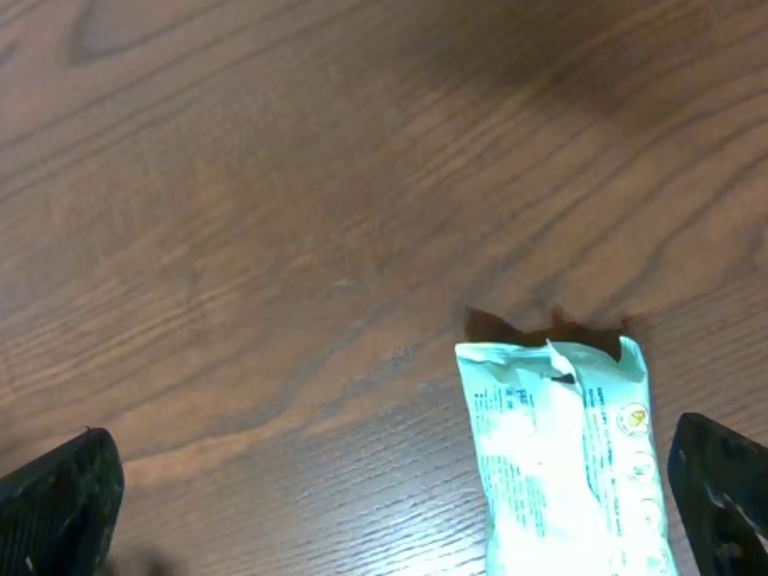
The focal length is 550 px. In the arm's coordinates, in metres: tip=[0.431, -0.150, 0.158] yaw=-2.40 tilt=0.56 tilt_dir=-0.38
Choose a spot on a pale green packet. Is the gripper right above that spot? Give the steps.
Pale green packet: pixel (558, 401)
Where the gripper would land: (472, 376)
Offset right in the picture ≈ 0.035 m
Offset up in the picture ≈ -0.008 m
Picture right, in the arm's axes = (cos(yaw), sin(yaw)) = (cos(-2.40), sin(-2.40)) = (-0.737, -0.675)
Picture up, in the arm's axes = (-sin(yaw), cos(yaw)) = (0.675, -0.737)
Move = offset right × picture right + offset up × picture up = 0.035 × (-0.737, -0.675) + (-0.008) × (0.675, -0.737) = (-0.031, -0.018) m
New position = tip + move = (0.431, -0.150) + (-0.031, -0.018) = (0.400, -0.168) m
Length of the move = √((-0.031)² + (-0.018)²) = 0.036 m
Lined up (within 0.02 m)? 0.036 ≥ 0.02, so no
